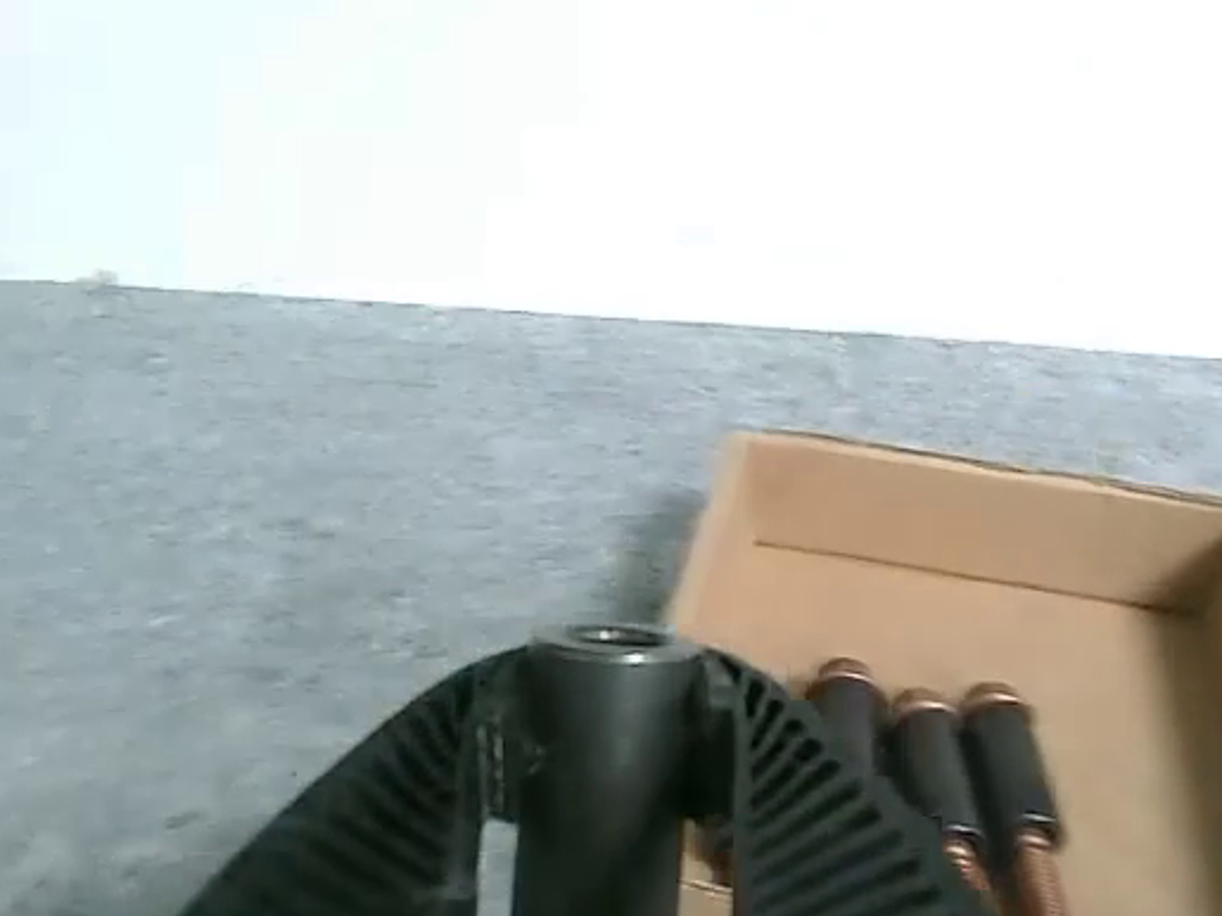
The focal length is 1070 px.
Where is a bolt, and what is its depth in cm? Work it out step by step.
Location: (1004, 755)
Endpoints: (998, 837), (1060, 821)
Size in the image = √((1060 − 998)² + (837 − 821)²) = 64 px
Physical size ≈ 1.4 cm
Depth = focal length × physical size / size in the image = 1070 × 1.4 / 64 = 23.4 cm
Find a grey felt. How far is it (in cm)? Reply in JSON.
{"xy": [193, 530], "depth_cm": 33.0}
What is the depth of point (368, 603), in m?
0.307
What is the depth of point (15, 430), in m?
0.368
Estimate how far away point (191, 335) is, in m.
0.429
